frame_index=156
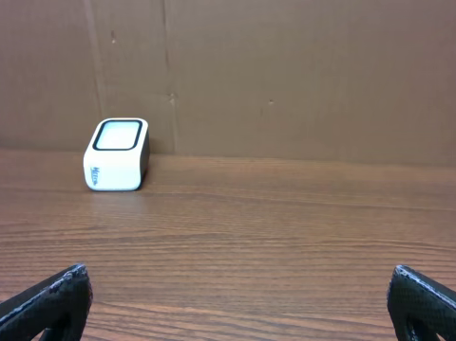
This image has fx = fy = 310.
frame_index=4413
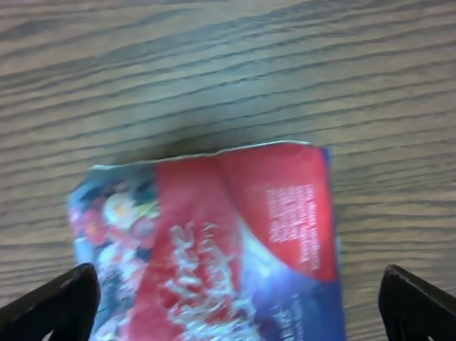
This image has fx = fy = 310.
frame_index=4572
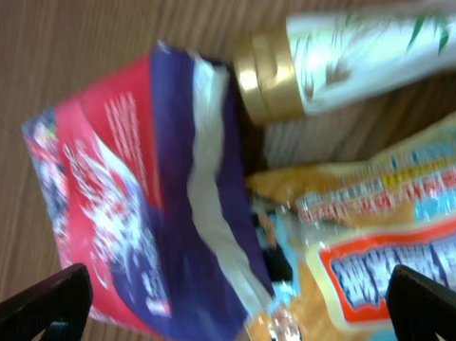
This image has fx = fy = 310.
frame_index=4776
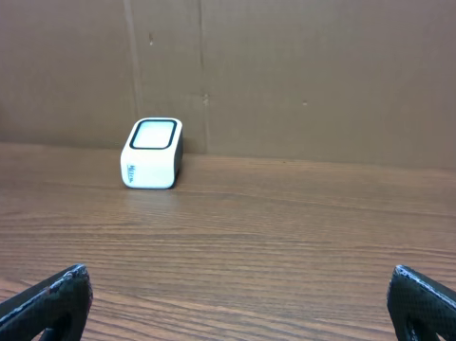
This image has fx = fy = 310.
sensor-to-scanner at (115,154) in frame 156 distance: 49.2 cm.
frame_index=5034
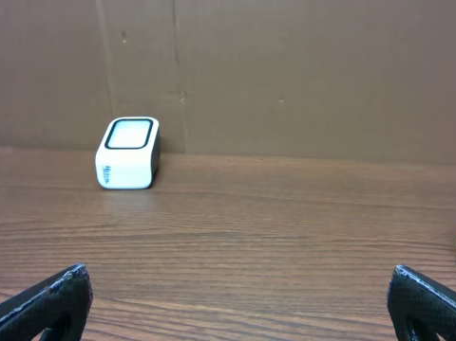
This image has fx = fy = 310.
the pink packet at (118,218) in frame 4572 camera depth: 14.6 cm.
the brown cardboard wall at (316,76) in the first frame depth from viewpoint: 55.6 cm.
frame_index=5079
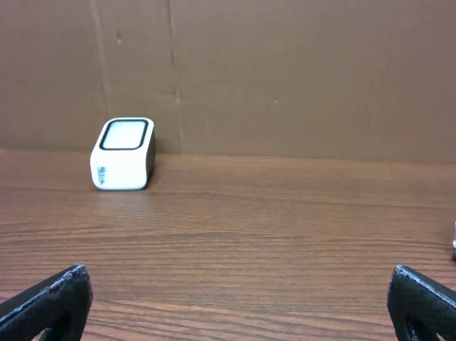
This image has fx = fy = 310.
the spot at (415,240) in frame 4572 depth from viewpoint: 13.3 cm.
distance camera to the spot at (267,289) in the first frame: 32.2 cm.
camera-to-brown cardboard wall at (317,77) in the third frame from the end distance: 54.8 cm.
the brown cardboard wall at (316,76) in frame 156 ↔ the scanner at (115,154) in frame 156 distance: 37.5 cm.
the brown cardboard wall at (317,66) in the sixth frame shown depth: 54.3 cm.
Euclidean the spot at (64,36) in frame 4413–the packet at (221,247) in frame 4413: 14.8 cm.
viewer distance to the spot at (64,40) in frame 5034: 58.7 cm.
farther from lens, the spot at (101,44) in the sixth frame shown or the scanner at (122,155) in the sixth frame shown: The spot at (101,44) in the sixth frame shown.
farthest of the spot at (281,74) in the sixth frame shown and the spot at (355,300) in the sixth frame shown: The spot at (281,74) in the sixth frame shown.
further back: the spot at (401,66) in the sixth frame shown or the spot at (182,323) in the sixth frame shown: The spot at (401,66) in the sixth frame shown.
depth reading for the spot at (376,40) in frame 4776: 50.5 cm.
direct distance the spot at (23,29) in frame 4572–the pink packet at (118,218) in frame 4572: 18.2 cm.
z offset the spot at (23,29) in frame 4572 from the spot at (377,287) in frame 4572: 8.6 cm.
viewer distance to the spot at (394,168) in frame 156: 59.4 cm.
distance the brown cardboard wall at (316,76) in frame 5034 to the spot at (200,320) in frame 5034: 44.8 cm.
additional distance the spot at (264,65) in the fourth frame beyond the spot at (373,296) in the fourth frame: 24.7 cm.
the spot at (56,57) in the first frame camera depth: 58.9 cm.
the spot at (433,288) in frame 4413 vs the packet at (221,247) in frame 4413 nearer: The spot at (433,288) in frame 4413.
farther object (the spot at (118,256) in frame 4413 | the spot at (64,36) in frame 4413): The spot at (64,36) in frame 4413.
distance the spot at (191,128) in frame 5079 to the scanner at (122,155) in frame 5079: 16.9 cm.
